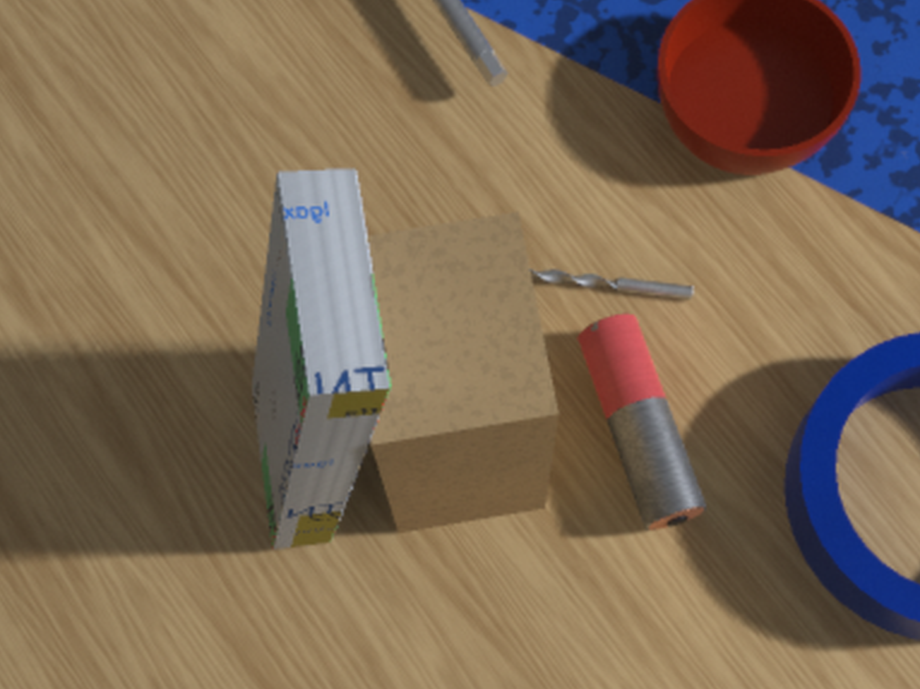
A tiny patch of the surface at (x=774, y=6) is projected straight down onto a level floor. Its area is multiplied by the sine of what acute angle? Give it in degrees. 9
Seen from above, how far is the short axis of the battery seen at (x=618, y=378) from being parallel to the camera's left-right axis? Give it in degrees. 13
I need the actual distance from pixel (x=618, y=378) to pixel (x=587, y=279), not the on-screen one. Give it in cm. 4.6
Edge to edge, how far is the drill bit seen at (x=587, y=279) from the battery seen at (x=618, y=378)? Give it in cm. 1.4
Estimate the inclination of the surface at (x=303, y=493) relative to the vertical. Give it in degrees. 0
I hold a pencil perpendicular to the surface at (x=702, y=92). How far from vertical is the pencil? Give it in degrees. 0
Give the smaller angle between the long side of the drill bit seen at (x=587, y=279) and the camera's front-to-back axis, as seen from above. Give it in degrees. 78
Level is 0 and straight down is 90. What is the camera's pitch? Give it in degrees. 69
